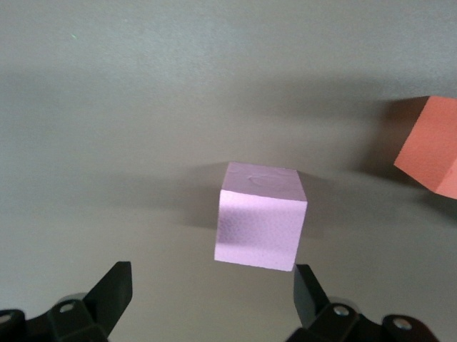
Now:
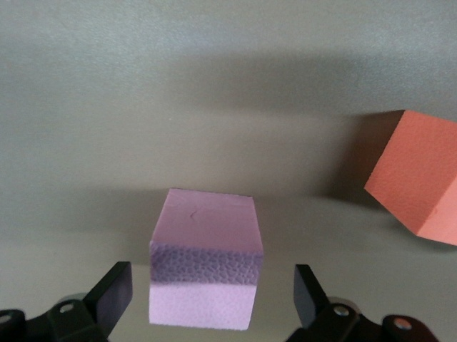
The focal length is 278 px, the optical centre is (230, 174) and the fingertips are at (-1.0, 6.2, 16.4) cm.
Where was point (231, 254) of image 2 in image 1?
[282, 203]
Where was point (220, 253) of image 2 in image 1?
[274, 201]
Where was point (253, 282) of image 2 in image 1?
[298, 227]
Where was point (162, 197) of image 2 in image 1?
[223, 168]
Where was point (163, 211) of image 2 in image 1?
[226, 174]
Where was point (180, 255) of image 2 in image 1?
[243, 202]
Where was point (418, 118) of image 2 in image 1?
[440, 101]
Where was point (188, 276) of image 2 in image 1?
[247, 220]
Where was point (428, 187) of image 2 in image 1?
[446, 154]
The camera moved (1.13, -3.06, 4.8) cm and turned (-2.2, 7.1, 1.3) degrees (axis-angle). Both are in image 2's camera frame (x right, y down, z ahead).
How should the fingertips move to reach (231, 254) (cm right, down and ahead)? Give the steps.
In image 1: (282, 203)
Lens distortion: small
Without the rotation = (282, 203) rotated by (2.2, -7.1, -1.3) degrees = (247, 191)
Shift in y = 191 − 254 = -63 px
Pixels from centre = 191 − 174 = 17 px
Depth = (focal length × move down − pixels from centre × move ahead) / shift = (278 × (-3.06) − 17 × 4.8) / (-63) = (-850.68 − 81.6) / (-63) = -932.28 / (-63) = 14.8 cm
Right of the camera = (x − centre x) × depth / focal length = (231 − 230) × 14.8 / 278 = 0.1 cm
Down from the camera = (y − centre y) × depth / focal length = (254 − 174) × 14.8 / 278 = 4.3 cm
From the fingertips = (right, down, depth) − fingertips = (0.1, 4.3, 14.8) − (-1.0, 6.2, 16.4) = (1.1, -1.9, -1.6) cm
Between the fingers? no
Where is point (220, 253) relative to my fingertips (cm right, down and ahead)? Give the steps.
In image 1: (274, 201)
Lens distortion: small
Without the rotation = (274, 201) rotated by (2.2, -7.1, -1.3) degrees = (240, 189)
Shift in y = 189 − 253 = -64 px
Pixels from centre = 189 − 174 = 15 px
Depth = (focal length × move down − pixels from centre × move ahead) / shift = (278 × (-3.06) − 15 × 4.8) / (-64) = (-850.68 − 72) / (-64) = -922.68 / (-64) = 14.4 cm
Right of the camera = (x − centre x) × depth / focal length = (220 − 230) × 14.4 / 278 = -0.5 cm
Down from the camera = (y − centre y) × depth / focal length = (253 − 174) × 14.4 / 278 = 4.1 cm
From the fingertips = (right, down, depth) − fingertips = (-0.5, 4.1, 14.4) − (-1.0, 6.2, 16.4) = (0.5, -2.1, -2.0) cm
Between the fingers? no
